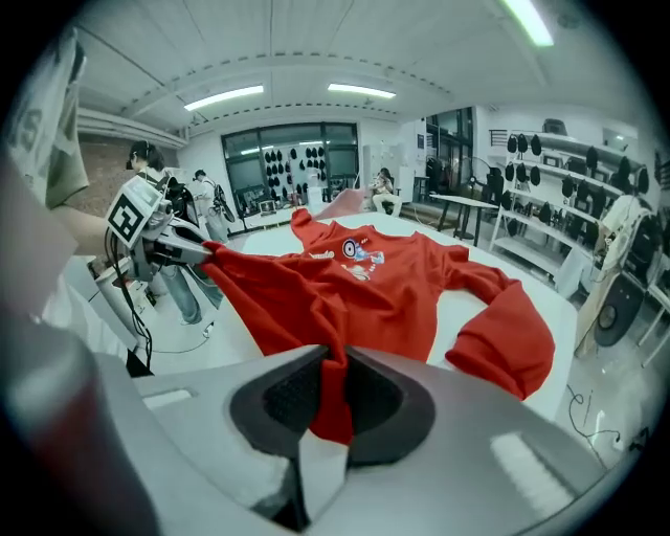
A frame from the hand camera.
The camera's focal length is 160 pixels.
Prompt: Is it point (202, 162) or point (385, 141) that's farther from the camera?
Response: Point (385, 141).

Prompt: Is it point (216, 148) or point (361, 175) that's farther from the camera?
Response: Point (361, 175).

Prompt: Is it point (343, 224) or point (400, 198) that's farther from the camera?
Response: Point (400, 198).

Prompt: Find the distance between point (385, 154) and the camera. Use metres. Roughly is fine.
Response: 3.4 m.

